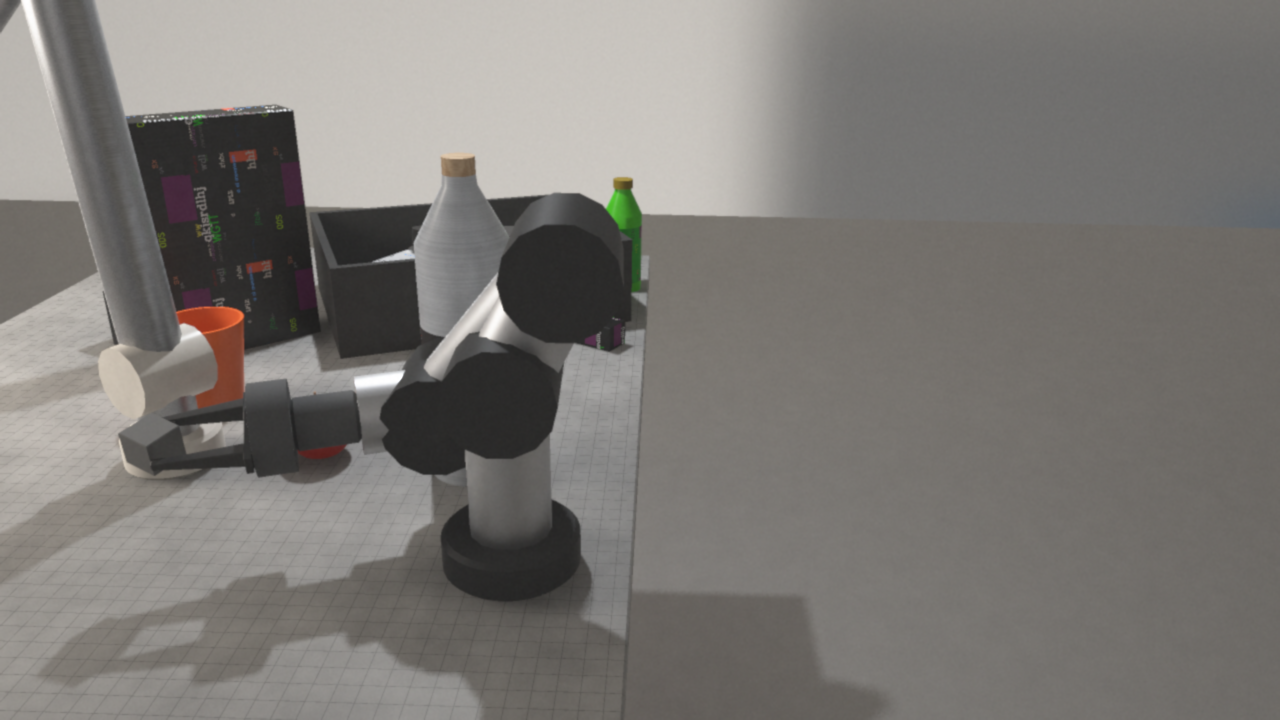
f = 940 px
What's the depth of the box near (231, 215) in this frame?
1155 mm
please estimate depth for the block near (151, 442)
726 mm
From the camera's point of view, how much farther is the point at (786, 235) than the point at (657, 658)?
3274 mm
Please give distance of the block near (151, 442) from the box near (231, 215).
508 mm
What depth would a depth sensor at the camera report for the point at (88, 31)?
799 mm
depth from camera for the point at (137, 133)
1060 mm
